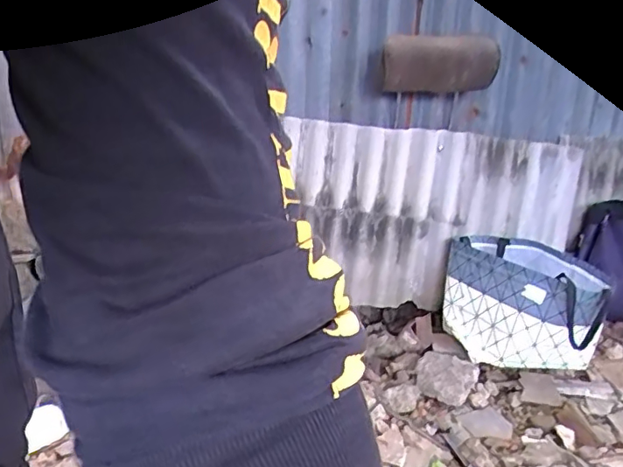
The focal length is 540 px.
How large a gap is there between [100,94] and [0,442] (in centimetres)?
41.3

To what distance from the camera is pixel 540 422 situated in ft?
3.68

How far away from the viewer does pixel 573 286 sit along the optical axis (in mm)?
1099

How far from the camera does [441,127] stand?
1.31 m

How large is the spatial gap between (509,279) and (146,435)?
3.797 ft

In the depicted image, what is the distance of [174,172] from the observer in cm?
15.0

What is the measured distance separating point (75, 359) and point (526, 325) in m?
1.16

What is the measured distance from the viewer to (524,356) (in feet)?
3.99

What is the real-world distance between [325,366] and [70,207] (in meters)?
0.09

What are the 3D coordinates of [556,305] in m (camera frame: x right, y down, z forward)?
(0.510, 0.150, 1.132)

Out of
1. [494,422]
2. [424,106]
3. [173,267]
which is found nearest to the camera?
[173,267]

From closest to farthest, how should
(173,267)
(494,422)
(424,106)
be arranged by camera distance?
1. (173,267)
2. (494,422)
3. (424,106)

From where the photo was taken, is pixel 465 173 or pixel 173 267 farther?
pixel 465 173

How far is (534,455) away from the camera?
1057 mm

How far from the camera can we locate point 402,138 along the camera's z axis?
1344mm

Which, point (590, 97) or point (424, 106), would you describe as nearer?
point (590, 97)

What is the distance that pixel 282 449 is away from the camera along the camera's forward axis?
16.0 centimetres

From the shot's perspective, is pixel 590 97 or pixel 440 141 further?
pixel 440 141

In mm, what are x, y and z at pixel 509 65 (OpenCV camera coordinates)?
(427, -363, 1172)

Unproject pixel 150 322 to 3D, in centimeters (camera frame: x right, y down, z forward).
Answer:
(-4.3, 2.4, 14.6)

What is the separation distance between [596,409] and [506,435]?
20.2 cm

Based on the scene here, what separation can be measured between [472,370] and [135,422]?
3.936ft

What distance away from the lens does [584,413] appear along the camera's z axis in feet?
3.69
